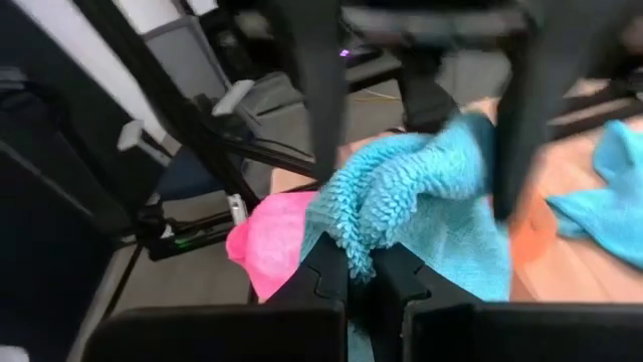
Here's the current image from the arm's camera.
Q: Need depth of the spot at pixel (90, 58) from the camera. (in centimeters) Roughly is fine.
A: About 228 centimeters from the camera.
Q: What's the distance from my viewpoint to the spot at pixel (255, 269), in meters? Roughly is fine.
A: Roughly 0.53 meters from the viewpoint.
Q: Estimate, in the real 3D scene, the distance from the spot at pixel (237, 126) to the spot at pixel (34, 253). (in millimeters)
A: 1431 millimeters
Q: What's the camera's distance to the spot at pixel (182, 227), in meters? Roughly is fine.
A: Maybe 0.75 meters.
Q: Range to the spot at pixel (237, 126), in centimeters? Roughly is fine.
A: Its depth is about 158 centimeters.
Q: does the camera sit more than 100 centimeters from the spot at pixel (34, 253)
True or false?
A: True.
